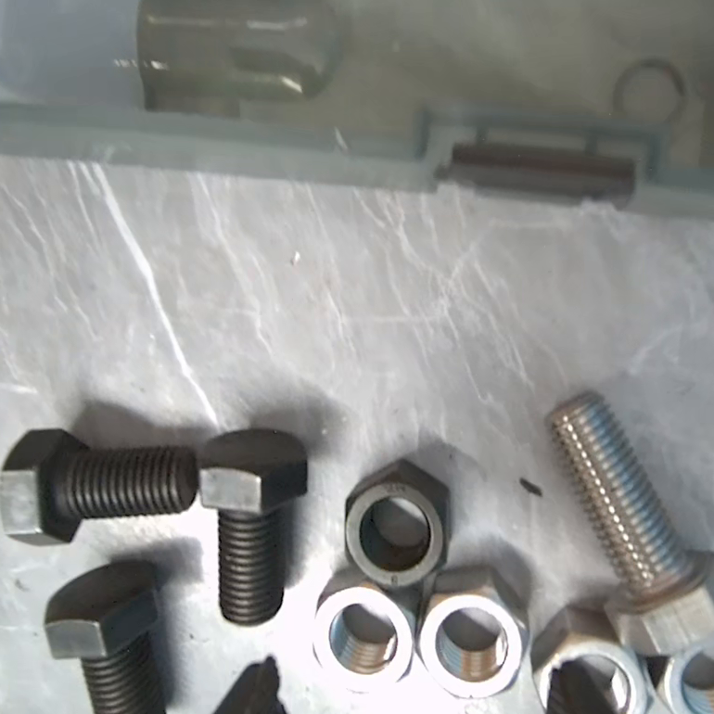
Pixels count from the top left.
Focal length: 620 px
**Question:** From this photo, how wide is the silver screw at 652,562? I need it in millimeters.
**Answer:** 14 millimeters

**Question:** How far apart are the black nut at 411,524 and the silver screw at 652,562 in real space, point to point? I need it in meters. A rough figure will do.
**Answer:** 0.06 meters

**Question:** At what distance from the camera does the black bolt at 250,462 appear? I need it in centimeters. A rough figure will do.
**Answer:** 14 centimeters

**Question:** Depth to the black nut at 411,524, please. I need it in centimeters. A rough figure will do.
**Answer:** 15 centimeters

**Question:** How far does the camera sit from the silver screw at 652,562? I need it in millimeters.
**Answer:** 130 millimeters

